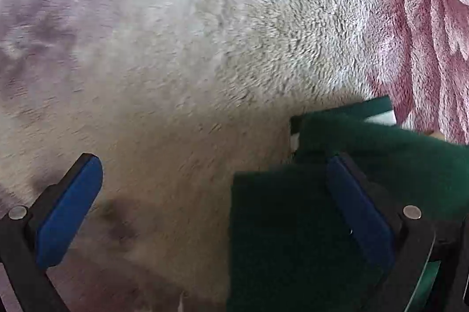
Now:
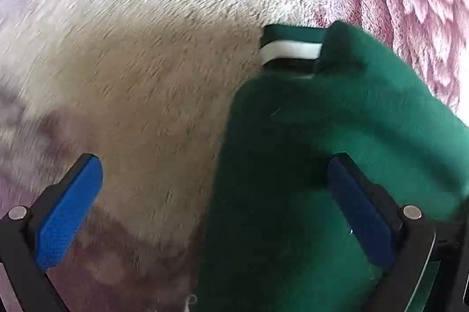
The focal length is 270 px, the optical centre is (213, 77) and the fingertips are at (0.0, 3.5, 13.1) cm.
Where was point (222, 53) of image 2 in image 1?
[280, 133]
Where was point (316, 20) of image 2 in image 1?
[369, 83]
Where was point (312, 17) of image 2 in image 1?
[366, 80]
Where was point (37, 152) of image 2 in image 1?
[100, 233]
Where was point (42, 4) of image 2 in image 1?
[88, 87]
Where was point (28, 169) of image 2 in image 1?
[93, 247]
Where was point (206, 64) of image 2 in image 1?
[265, 146]
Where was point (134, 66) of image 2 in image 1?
[194, 154]
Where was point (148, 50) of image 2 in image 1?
[207, 136]
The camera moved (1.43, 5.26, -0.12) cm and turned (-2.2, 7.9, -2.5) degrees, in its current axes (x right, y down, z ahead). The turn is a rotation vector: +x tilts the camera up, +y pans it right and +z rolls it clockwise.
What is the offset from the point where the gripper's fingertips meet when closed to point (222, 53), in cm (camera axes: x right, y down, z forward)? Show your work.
Same point in image 1: (280, 133)
Lens distortion: small
Corrected for the turn = (280, 133) rotated by (2.2, -7.9, 2.5) degrees = (239, 123)
Shift in y = 123 - 53 = 70 px
Pixels from centre = 123 - 77 = 46 px
Depth = (focal length × move down - pixels from centre × move ahead) / shift = (270 × 5.26 - 46 × (-0.12)) / 70 = (1420.2 - (-5.52)) / 70 = 1425.72 / 70 = 20.4 cm
Right of the camera = (x - centre x) × depth / focal length = (222 - 213) × 20.4 / 270 = 0.7 cm
Down from the camera = (y - centre y) × depth / focal length = (53 - 77) × 20.4 / 270 = -1.8 cm
Offset = (right, down, depth) - fingertips = (0.7, -1.8, 20.4) - (0.0, 3.5, 13.1) = (0.7, -5.3, 7.3) cm
If I closed now, would that point be between the fingertips? no
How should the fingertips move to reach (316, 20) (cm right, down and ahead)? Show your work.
Same point in image 1: (369, 83)
Lens distortion: too large to triangulate
Depth ≈ 22.4 cm
Right of the camera ≈ 9.2 cm
Down from the camera ≈ -5.1 cm
Offset = (right, down, depth) - fingertips = (9.2, -5.1, 22.4) - (0.0, 3.5, 13.1) = (9.2, -8.6, 9.3) cm
If I closed now, would that point be between the fingertips? no
